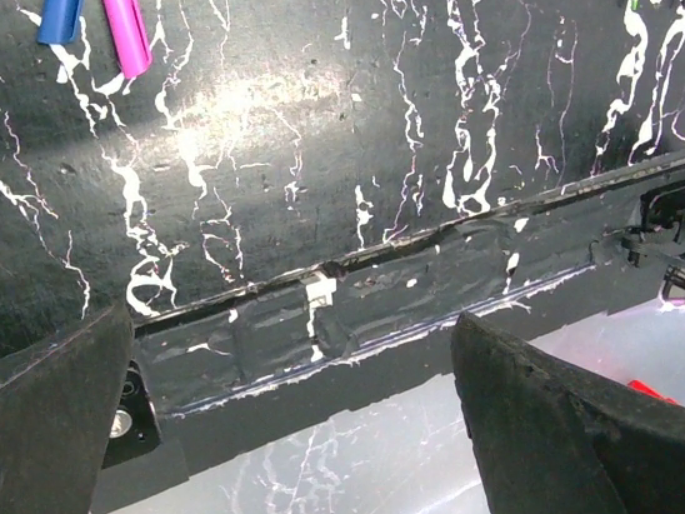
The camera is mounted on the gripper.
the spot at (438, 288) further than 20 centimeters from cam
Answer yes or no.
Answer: Yes.
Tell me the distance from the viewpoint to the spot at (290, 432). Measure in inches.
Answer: 15.3
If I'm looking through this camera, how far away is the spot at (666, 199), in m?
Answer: 0.464
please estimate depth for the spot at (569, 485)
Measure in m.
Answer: 0.087
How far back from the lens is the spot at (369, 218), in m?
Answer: 0.340
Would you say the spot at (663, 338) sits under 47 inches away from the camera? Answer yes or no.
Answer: Yes.
